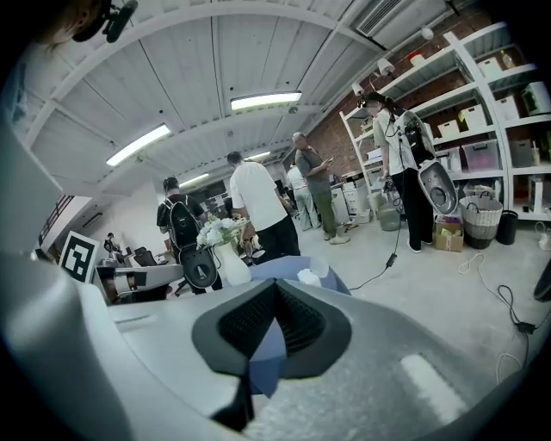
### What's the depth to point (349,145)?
2.43 m

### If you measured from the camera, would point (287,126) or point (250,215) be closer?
point (250,215)

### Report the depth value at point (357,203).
2.29 m

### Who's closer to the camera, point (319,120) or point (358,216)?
point (358,216)

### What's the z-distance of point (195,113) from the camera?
1.64 m

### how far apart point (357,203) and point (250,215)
2.14 m

